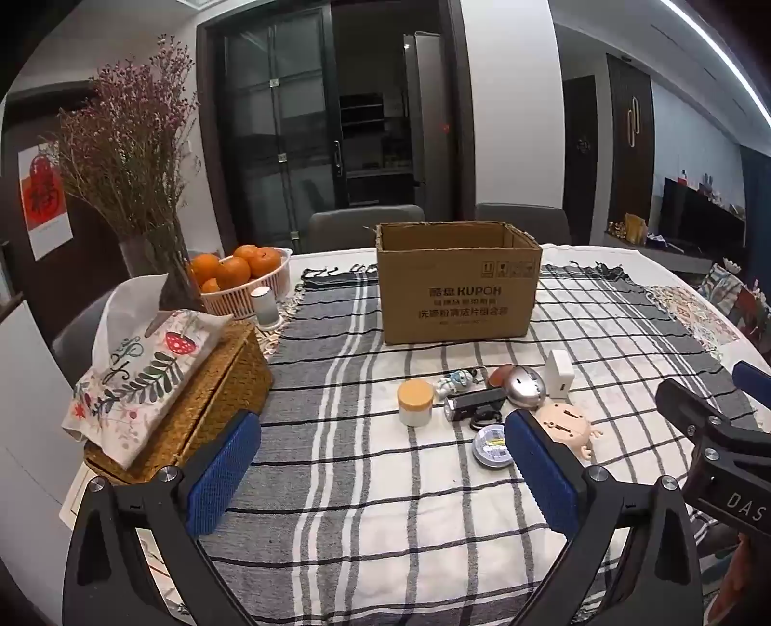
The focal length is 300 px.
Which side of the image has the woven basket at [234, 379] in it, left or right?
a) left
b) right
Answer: a) left
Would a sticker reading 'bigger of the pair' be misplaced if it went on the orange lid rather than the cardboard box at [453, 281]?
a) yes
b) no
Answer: a) yes
